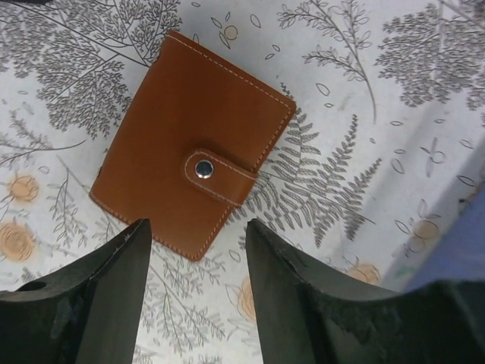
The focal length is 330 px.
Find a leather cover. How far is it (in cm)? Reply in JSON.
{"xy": [206, 114], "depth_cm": 17.4}
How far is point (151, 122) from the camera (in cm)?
17.8
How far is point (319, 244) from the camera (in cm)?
19.6
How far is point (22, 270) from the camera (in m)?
0.227
